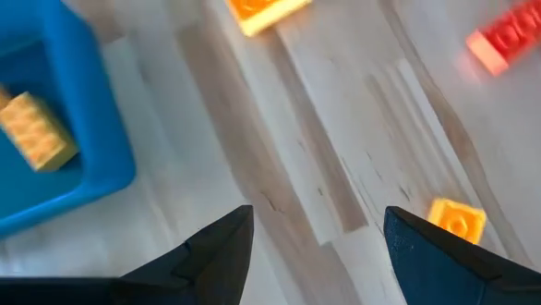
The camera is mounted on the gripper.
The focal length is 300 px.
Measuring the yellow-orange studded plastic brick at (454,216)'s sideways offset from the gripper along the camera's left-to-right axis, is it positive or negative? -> positive
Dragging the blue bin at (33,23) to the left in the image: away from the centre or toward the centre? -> away from the centre
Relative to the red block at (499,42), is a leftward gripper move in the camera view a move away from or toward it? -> away from
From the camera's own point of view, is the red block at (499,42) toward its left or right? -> right
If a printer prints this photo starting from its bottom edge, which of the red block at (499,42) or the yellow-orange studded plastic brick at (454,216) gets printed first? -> the yellow-orange studded plastic brick
